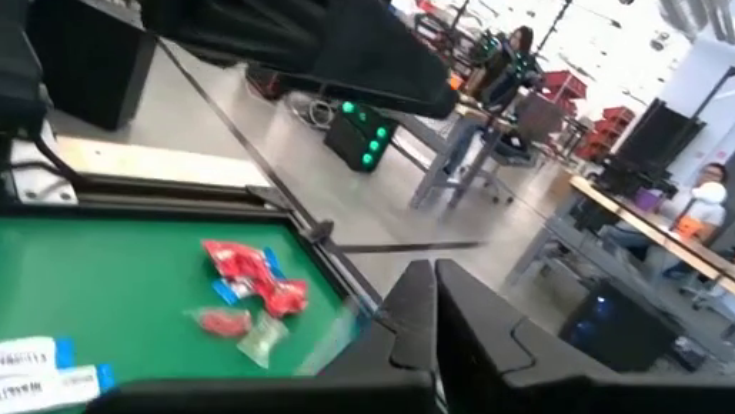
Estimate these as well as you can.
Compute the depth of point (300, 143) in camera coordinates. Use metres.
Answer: 3.471
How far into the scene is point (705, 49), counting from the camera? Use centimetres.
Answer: 440.9
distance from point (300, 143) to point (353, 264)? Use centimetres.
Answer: 139.9
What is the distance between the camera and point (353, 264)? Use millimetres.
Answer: 2383
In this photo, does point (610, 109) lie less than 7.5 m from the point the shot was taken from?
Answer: yes
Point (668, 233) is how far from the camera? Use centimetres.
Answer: 252.0
